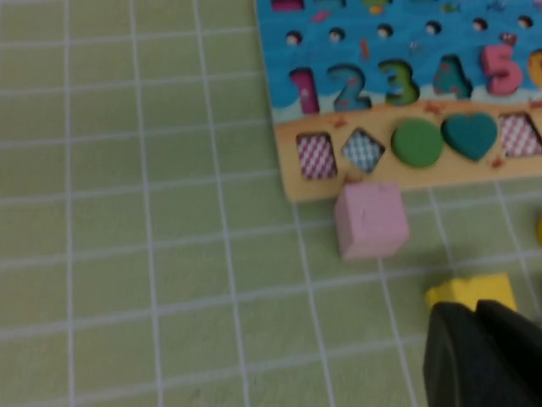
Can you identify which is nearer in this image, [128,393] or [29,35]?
[128,393]

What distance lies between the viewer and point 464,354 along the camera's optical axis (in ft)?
0.29

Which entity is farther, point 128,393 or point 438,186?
point 438,186

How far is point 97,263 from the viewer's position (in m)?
0.33

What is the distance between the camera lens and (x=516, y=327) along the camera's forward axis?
0.325 ft

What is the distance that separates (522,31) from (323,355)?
33.3 centimetres

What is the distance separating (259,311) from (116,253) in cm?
10.1

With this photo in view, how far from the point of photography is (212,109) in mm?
393

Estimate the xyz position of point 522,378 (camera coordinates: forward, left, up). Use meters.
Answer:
(0.085, -0.041, -0.028)

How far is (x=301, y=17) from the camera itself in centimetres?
43.7

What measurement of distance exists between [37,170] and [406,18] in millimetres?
322

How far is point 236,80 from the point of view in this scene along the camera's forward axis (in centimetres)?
40.7

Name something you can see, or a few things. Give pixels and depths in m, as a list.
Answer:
- yellow cube (469,291): 0.309 m

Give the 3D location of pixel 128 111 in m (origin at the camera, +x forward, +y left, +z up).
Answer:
(0.385, 0.108, 0.072)

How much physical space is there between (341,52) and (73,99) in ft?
0.70

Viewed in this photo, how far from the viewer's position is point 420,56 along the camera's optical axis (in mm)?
430

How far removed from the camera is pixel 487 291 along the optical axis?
31.0 centimetres
